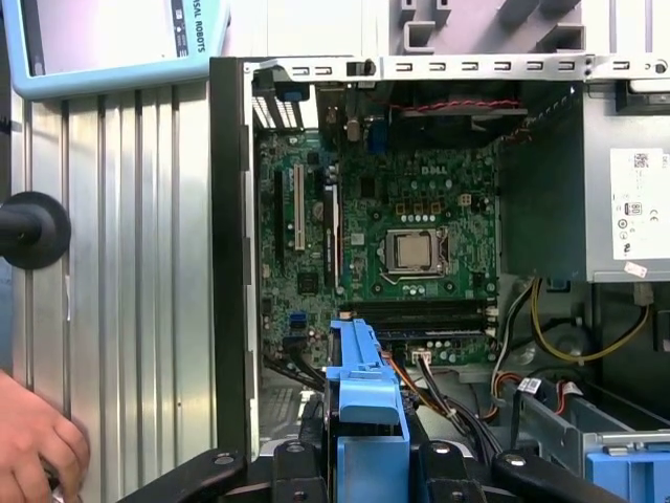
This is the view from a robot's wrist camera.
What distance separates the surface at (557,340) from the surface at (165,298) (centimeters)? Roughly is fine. approx. 42 cm
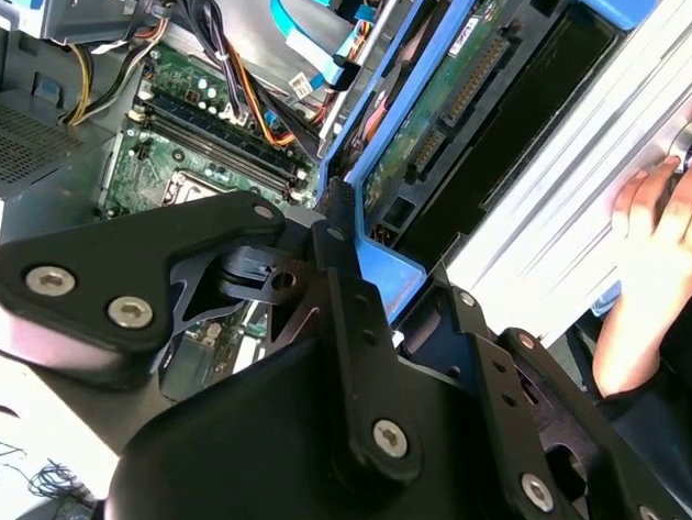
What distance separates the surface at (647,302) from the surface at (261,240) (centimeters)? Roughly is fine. approx. 49 cm
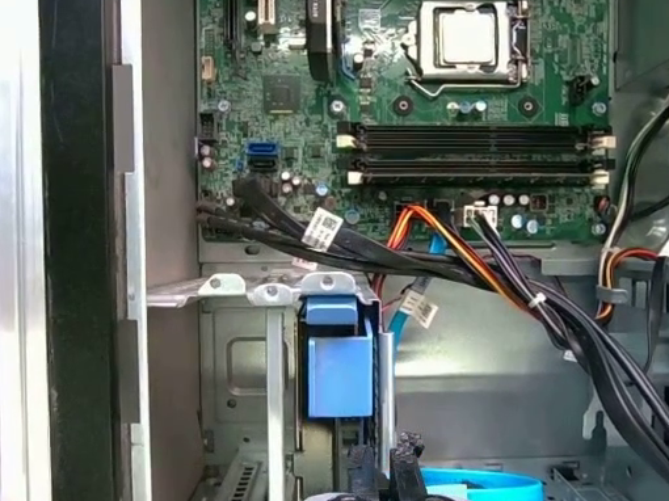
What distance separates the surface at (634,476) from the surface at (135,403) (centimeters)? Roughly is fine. approx. 28 cm
